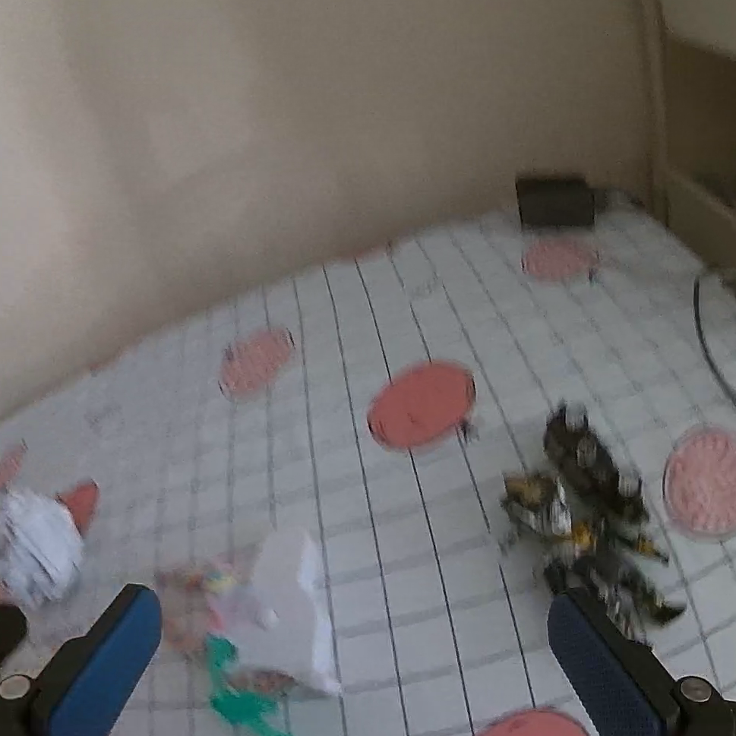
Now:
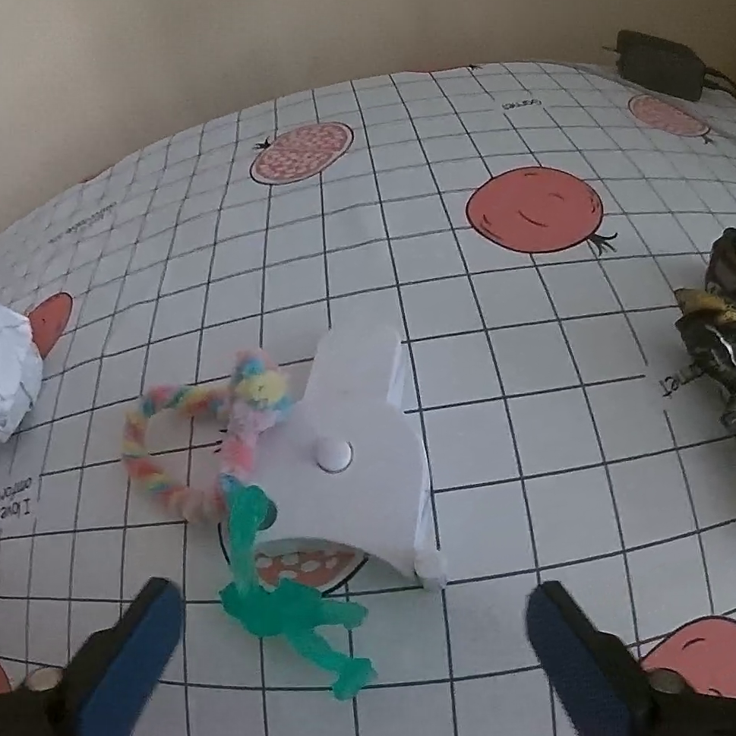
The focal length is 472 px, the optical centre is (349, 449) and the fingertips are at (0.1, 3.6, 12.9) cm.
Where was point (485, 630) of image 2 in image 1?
[367, 720]
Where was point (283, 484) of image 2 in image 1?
[241, 636]
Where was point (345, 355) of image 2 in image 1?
[276, 551]
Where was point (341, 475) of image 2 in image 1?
[272, 631]
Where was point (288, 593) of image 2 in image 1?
[247, 697]
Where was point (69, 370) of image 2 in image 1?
[103, 550]
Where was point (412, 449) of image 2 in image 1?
[310, 613]
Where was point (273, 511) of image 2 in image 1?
[235, 651]
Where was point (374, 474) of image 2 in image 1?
[289, 630]
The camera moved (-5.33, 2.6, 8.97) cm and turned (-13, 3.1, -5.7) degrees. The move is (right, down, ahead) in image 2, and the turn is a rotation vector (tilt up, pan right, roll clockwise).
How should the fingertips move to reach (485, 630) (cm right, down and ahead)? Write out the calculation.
In image 1: (367, 720)
Lens distortion: too large to triangulate
Depth: about 12.7 cm
Right of the camera: about 4.0 cm
Down from the camera: about 5.3 cm
From the fingertips = (right, down, depth) - fingertips = (4.0, 5.3, 12.7) - (0.1, 3.6, 12.9) = (3.9, 1.7, -0.2) cm
If I closed now, would that point be between the fingertips? maybe
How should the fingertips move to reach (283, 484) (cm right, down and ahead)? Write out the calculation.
In image 1: (241, 636)
Lens distortion: too large to triangulate
Depth: about 13.6 cm
Right of the camera = (x - centre x) * depth / focal length = (283 - 349) * 13.6 / 472 = -1.9 cm
Down from the camera = (y - centre y) * depth / focal length = (484 - 449) * 13.6 / 472 = 1.0 cm
From the fingertips = (right, down, depth) - fingertips = (-1.9, 1.0, 13.6) - (0.1, 3.6, 12.9) = (-2.0, -2.6, 0.7) cm
If I closed now, would that point be between the fingertips? no
